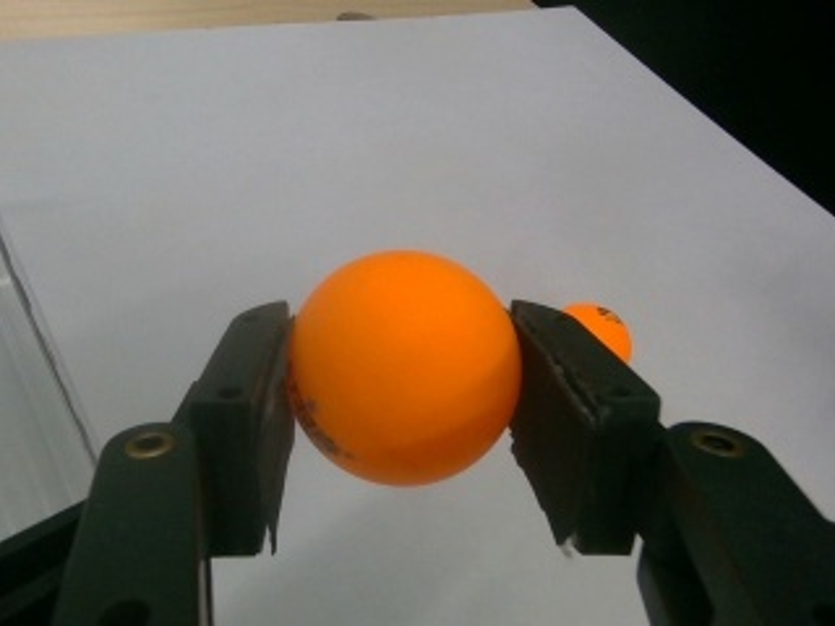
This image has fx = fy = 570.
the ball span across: 0.032 m.
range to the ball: 0.071 m.
